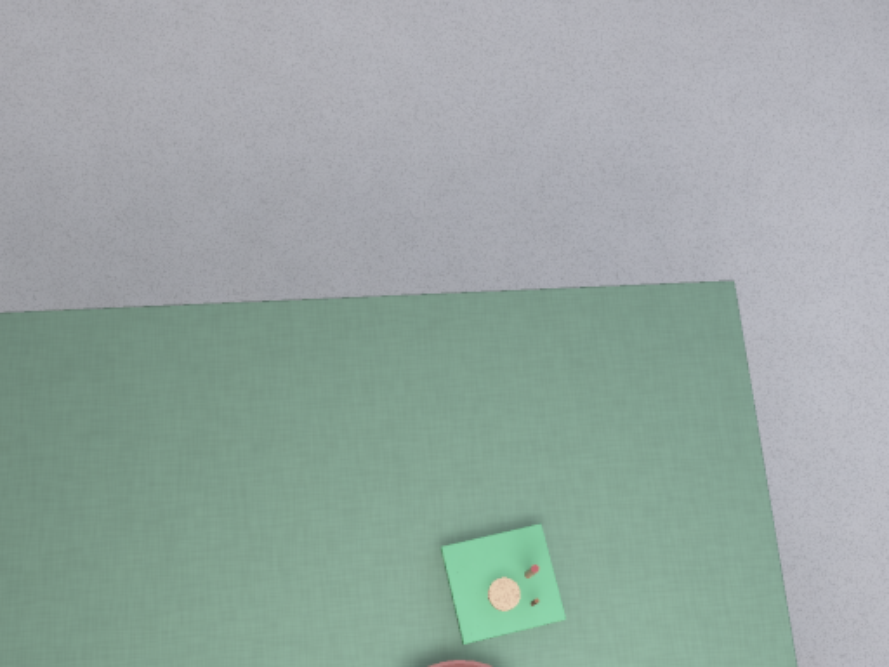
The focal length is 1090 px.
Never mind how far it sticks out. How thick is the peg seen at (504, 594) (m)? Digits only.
0.029
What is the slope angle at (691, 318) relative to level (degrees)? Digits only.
0
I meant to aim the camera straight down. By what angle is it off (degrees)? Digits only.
19
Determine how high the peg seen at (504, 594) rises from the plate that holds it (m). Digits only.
0.009
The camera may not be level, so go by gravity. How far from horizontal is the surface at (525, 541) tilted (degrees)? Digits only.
0
